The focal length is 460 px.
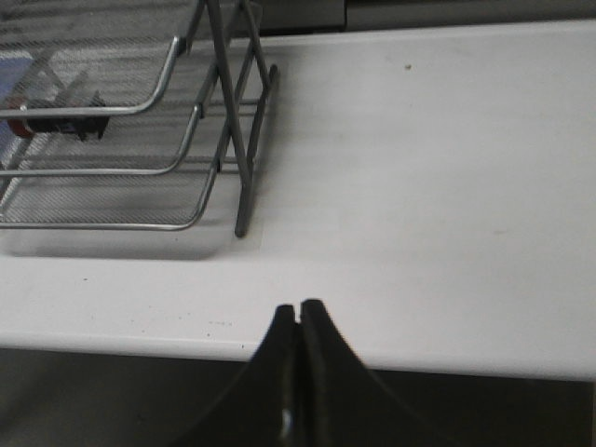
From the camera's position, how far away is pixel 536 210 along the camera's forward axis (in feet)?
1.409

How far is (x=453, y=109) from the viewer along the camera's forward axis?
21.06 inches

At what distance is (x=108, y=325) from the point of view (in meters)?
0.397

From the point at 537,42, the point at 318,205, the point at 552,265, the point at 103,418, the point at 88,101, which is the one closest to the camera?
the point at 88,101

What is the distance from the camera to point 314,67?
0.616m

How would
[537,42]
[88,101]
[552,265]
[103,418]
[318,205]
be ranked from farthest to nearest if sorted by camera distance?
[103,418] > [537,42] > [318,205] > [552,265] > [88,101]

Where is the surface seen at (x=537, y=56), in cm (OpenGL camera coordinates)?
(30.4, 19.6, -58.0)

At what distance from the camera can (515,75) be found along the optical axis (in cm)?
56.1

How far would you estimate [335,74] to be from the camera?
1.973 ft

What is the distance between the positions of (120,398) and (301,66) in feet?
2.999

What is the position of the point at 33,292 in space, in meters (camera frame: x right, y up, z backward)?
(-0.243, -0.075, -0.431)

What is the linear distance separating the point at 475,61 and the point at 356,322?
39.4 centimetres

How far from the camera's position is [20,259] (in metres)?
0.460

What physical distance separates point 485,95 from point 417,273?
10.51 inches

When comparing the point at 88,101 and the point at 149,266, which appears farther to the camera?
the point at 149,266

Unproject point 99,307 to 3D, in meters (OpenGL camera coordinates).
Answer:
(-0.174, -0.084, -0.410)

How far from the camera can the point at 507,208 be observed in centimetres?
43.5

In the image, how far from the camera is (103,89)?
348mm

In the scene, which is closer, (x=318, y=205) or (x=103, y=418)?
(x=318, y=205)

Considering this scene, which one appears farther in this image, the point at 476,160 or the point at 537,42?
the point at 537,42

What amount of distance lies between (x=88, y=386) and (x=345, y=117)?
982 mm

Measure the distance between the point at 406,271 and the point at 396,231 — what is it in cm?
4.5

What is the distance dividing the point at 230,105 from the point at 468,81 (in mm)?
315
